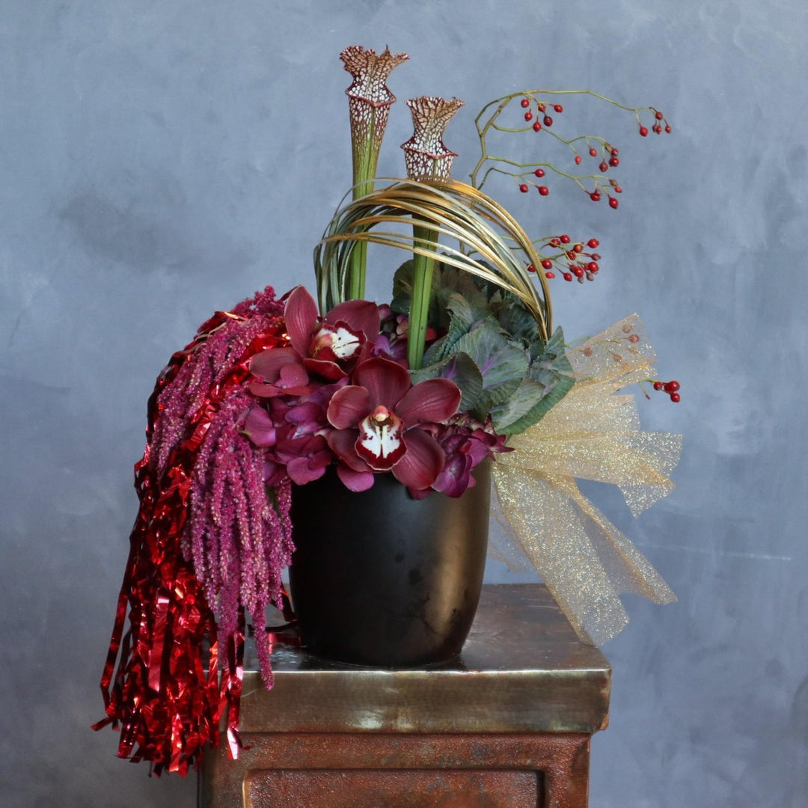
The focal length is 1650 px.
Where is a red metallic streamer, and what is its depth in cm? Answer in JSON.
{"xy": [173, 603], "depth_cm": 124.2}
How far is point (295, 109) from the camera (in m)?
2.057
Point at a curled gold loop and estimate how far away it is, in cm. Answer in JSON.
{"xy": [442, 218], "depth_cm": 124.4}
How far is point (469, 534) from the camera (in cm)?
128.6
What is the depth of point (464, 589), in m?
1.296
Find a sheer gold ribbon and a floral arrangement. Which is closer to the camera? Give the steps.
Sheer gold ribbon: pixel (598, 457), depth ≈ 139.2 cm
Floral arrangement: pixel (384, 414), depth ≈ 121.6 cm
Compare the depths: 121.6 < 139.2
Answer: floral arrangement
